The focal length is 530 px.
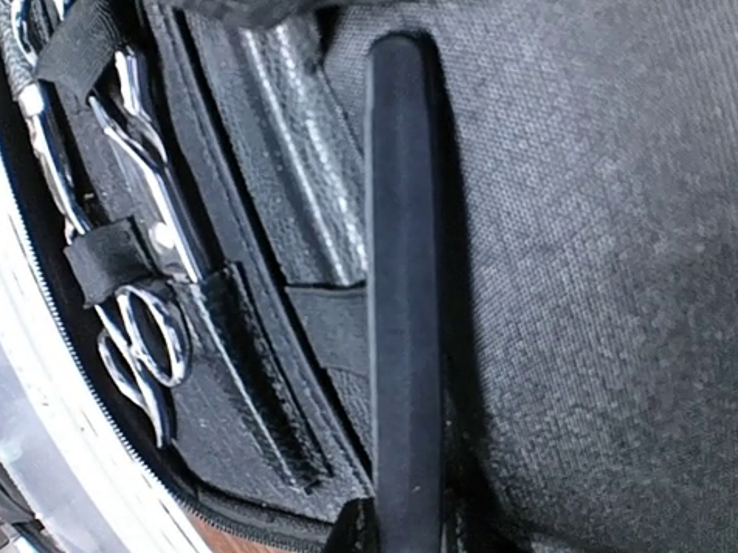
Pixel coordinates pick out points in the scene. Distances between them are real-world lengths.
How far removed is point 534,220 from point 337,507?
9.3 centimetres

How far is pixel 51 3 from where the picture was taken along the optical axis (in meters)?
0.096

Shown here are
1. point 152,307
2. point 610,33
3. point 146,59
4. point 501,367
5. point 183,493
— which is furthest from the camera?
point 183,493

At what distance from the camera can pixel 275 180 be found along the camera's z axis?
3.26 inches

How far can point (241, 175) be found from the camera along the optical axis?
90mm

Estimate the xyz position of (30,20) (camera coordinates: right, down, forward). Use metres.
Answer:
(-0.085, -0.061, 0.100)

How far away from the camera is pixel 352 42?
6.3 cm

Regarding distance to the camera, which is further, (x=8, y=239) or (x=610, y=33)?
(x=8, y=239)

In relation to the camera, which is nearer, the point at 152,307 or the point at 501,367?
the point at 501,367

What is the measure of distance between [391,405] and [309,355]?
0.031m

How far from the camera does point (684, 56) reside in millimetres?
41

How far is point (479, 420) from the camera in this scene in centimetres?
7.6

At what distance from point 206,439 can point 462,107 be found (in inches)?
4.82

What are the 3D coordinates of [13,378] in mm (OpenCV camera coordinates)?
(-237, 71, 293)

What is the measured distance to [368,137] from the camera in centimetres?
6.2

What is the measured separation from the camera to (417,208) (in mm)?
63

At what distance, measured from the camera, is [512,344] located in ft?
0.221

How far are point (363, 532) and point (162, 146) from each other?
80mm

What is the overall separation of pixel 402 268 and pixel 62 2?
3.82 inches

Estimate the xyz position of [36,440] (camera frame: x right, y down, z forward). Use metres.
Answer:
(-0.248, 0.125, 0.327)

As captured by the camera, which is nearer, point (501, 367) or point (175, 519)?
point (501, 367)

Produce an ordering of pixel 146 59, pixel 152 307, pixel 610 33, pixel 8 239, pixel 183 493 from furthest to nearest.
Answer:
1. pixel 8 239
2. pixel 183 493
3. pixel 152 307
4. pixel 146 59
5. pixel 610 33

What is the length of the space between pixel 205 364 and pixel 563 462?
0.084m
